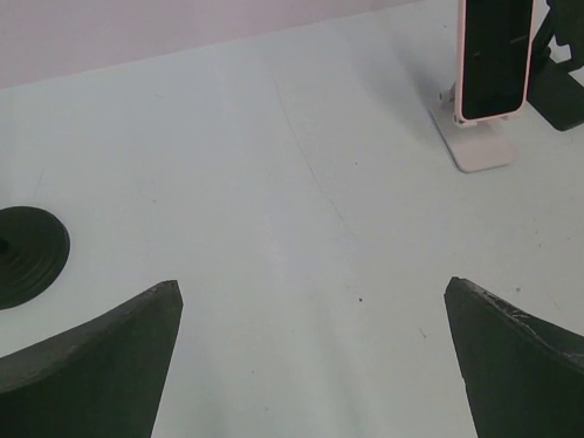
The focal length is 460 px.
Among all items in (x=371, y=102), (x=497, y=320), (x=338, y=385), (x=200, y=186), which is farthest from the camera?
(x=371, y=102)

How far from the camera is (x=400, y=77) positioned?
1.920ft

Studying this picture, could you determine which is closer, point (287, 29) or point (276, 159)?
point (276, 159)

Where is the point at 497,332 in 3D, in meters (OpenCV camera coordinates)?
(0.049, 0.027, 0.105)

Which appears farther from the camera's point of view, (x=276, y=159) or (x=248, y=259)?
(x=276, y=159)

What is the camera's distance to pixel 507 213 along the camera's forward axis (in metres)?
0.463

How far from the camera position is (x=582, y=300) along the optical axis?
40.7cm

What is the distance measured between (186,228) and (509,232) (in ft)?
1.086

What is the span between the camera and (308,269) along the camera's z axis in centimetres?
44.4

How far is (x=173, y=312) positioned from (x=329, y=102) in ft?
1.526

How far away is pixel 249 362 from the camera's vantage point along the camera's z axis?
1.306 ft

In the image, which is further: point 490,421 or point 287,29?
point 287,29

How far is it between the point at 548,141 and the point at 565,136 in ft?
0.079

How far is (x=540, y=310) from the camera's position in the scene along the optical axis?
0.404m

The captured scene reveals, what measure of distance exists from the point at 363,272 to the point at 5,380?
0.378 metres

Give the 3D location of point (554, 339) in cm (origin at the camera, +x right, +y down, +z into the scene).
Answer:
(5.7, 2.6, 9.4)

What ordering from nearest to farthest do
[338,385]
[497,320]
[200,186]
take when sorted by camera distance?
1. [497,320]
2. [338,385]
3. [200,186]

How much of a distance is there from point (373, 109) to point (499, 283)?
0.257m

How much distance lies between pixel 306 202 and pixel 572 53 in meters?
0.332

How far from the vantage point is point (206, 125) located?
0.558 m

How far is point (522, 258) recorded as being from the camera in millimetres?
435

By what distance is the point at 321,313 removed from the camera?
16.49 inches

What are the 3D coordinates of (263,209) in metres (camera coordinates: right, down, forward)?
(-0.029, -0.010, 0.487)
